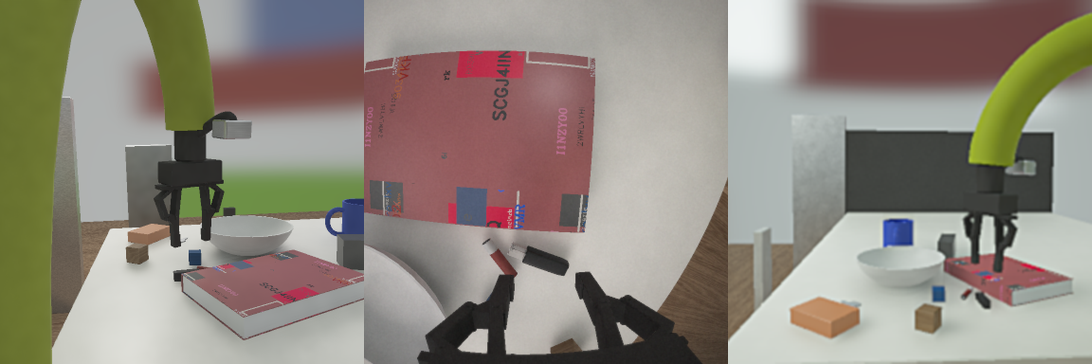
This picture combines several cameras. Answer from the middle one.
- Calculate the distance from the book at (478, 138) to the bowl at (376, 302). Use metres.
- ~0.241 metres
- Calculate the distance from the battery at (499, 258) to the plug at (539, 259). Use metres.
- ~0.038 metres
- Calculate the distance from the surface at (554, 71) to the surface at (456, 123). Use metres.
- ~0.090 metres
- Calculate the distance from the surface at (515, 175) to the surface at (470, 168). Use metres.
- ~0.036 metres
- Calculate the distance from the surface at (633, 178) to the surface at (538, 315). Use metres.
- ~0.173 metres
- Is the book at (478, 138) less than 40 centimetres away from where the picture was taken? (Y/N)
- Y
